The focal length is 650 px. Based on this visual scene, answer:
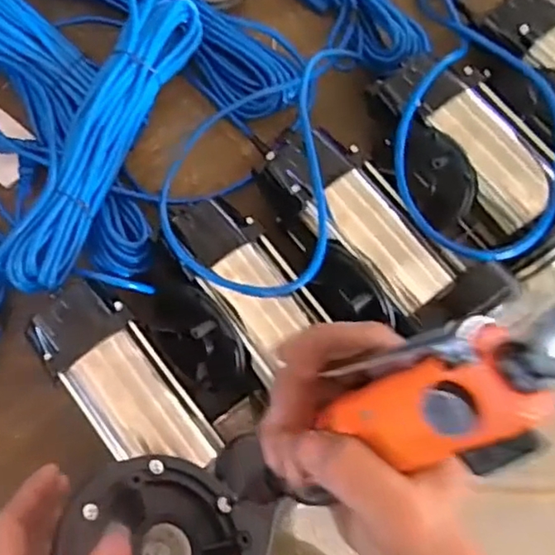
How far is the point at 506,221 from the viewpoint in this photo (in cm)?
66.0

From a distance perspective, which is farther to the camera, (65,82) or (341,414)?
(65,82)

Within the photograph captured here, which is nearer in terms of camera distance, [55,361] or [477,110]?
[55,361]

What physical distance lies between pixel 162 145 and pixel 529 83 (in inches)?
15.18

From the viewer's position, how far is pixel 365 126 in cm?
70.2

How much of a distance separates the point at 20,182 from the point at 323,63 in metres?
0.342

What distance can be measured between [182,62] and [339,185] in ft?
0.713

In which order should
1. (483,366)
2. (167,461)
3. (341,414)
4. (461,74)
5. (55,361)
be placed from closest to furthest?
(483,366) → (341,414) → (167,461) → (55,361) → (461,74)

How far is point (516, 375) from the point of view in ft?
0.787

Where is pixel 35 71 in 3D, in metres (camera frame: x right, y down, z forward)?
(-0.249, -0.212, 0.627)

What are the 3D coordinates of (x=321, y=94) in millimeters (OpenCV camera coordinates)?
(48, -206, 734)

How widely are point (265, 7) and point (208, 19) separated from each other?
0.103 m

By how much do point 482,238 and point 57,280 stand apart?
0.420m

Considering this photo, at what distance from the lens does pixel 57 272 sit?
0.556 m

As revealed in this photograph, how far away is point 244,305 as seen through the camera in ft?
1.909

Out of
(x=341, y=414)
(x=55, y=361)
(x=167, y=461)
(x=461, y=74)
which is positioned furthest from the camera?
(x=461, y=74)

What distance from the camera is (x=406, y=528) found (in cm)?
27.9

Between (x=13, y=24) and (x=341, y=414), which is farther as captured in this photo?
(x=13, y=24)

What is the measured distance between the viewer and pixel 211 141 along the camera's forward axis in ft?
2.345

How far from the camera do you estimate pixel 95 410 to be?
0.541 meters

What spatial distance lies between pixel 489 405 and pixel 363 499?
0.066 metres

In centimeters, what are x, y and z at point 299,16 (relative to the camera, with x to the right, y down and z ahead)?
(2.6, -31.2, 76.6)

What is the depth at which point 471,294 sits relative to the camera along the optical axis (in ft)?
1.815
